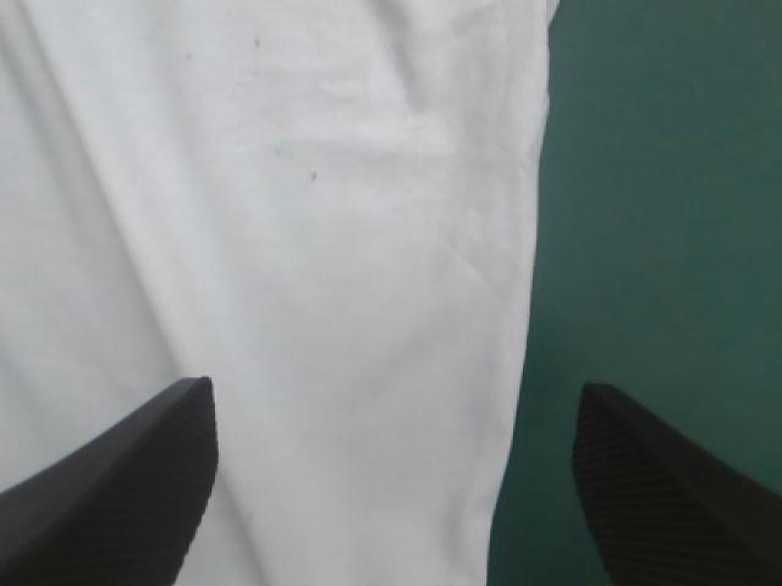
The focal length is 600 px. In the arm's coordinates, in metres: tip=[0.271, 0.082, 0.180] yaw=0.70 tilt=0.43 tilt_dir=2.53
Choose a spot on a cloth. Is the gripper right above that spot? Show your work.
Cloth: pixel (264, 195)
Going straight down, the gripper lands at: (423, 367)
Error right in the picture ≈ -0.059 m
Error up in the picture ≈ 0.062 m
Picture right, in the arm's axes = (cos(yaw), sin(yaw)) = (cos(0.70), sin(0.70)) = (0.765, 0.644)
Picture up, in the arm's axes = (-sin(yaw), cos(yaw)) = (-0.644, 0.765)
Move = error right × picture right + error up × picture up = -0.059 × (0.765, 0.644) + 0.062 × (-0.644, 0.765) = (-0.085, 0.009) m
Target = tip + move = (0.271, 0.082) + (-0.085, 0.009) = (0.186, 0.091) m
Distance to move = √((-0.085)² + 0.009²) = 0.085 m
Lined up (within 0.02 m)? 0.085 ≥ 0.02, so no
